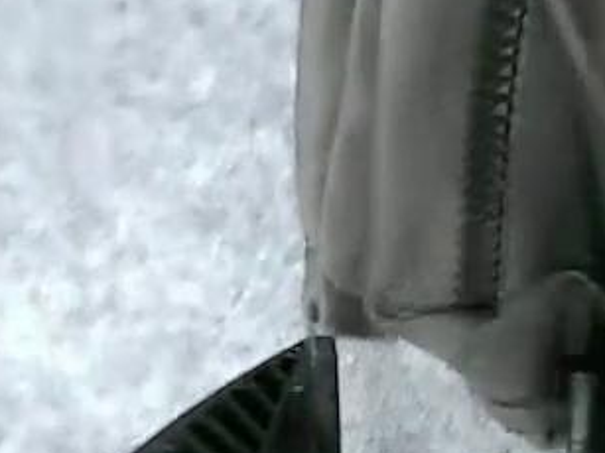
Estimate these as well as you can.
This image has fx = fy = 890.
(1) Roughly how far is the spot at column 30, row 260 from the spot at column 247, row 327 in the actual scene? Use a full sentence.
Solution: Between the spot at column 30, row 260 and the spot at column 247, row 327, the distance is 0.034 m.
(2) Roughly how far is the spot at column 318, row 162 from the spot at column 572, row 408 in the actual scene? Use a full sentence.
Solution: Between the spot at column 318, row 162 and the spot at column 572, row 408, the distance is 0.048 m.
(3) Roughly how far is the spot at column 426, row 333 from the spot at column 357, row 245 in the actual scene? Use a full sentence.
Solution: Between the spot at column 426, row 333 and the spot at column 357, row 245, the distance is 0.016 m.
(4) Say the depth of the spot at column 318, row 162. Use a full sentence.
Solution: The camera's distance to the spot at column 318, row 162 comes out to 0.123 m.
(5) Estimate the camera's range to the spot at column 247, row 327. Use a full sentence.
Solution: The camera sees the spot at column 247, row 327 at a depth of 0.145 m.
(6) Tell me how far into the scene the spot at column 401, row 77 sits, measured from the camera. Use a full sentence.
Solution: The camera sees the spot at column 401, row 77 at a depth of 0.115 m.
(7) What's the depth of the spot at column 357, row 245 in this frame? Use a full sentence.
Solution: In this image, the depth of the spot at column 357, row 245 is roughly 0.125 m.
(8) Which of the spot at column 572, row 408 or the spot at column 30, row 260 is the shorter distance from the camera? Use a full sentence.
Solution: Of the spot at column 572, row 408 and the spot at column 30, row 260, the one in front from the camera's view is the spot at column 572, row 408.
